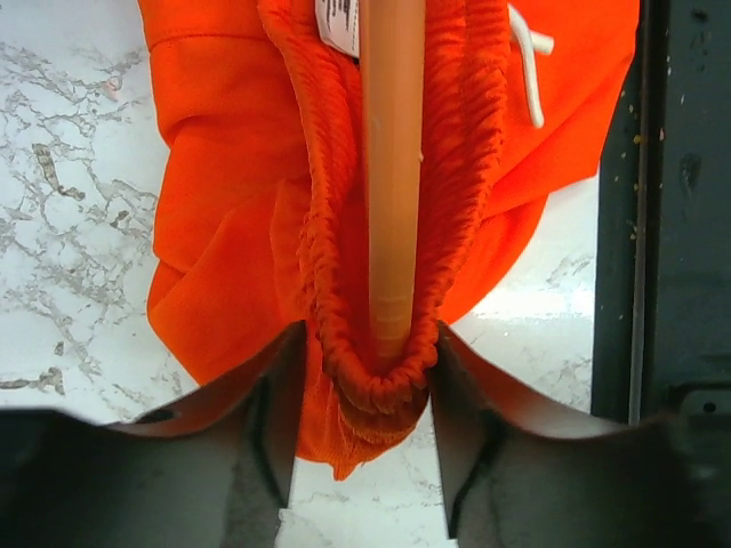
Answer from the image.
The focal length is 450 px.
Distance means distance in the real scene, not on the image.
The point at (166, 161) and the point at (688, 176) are 10.7 inches apart.
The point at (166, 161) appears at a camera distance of 9.5 inches.
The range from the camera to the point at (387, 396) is 4.6 inches.
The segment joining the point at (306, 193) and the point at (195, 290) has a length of 2.6 inches.
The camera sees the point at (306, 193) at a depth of 7.7 inches.
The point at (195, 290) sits 7.7 inches from the camera.
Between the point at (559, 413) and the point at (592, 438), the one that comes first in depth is the point at (592, 438).
